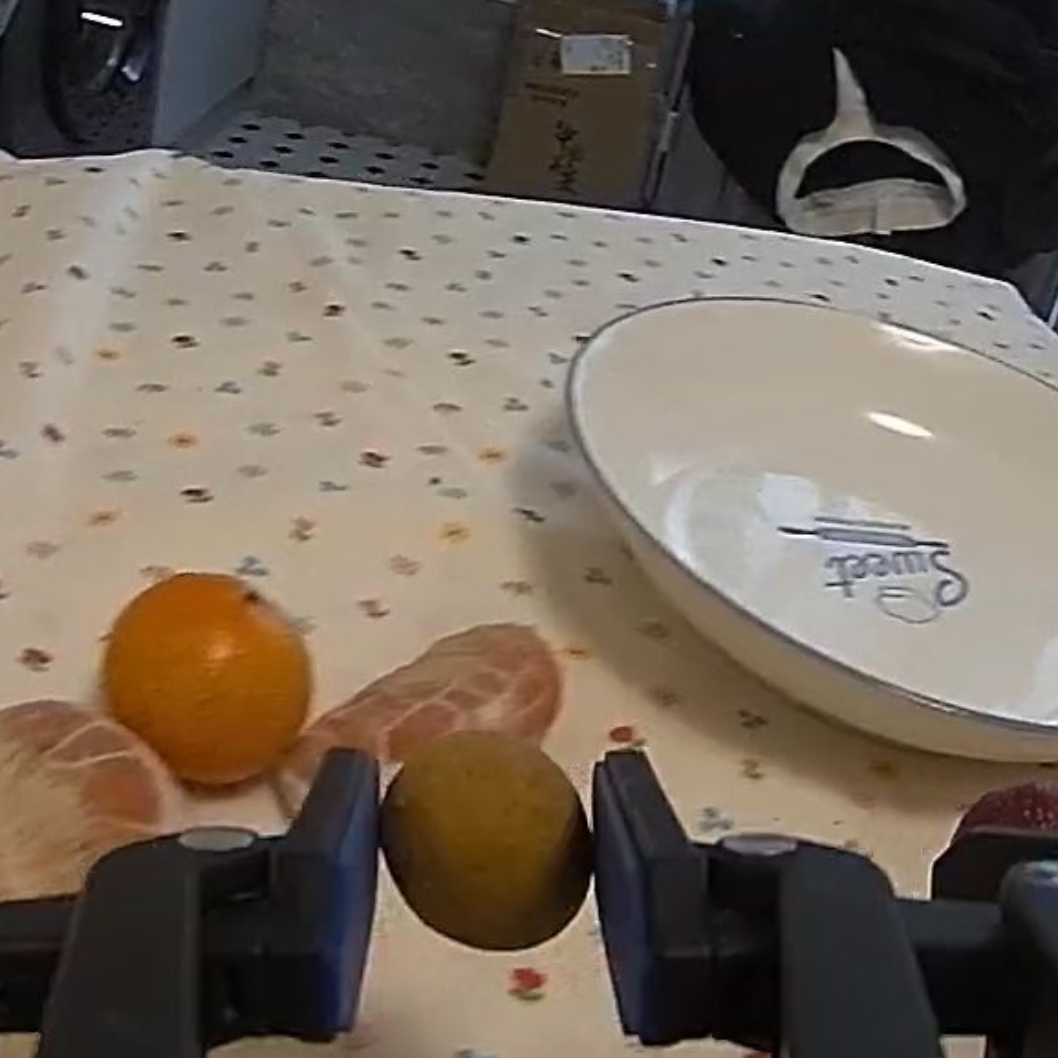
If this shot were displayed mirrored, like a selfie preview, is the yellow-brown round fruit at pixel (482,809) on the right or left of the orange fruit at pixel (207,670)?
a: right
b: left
b: left
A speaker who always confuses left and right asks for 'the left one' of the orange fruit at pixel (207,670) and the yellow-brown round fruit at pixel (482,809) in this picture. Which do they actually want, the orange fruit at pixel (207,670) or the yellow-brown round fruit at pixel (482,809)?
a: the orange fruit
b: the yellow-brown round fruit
b: the yellow-brown round fruit
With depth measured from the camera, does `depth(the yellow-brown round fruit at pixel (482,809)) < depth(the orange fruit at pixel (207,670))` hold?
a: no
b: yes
b: yes
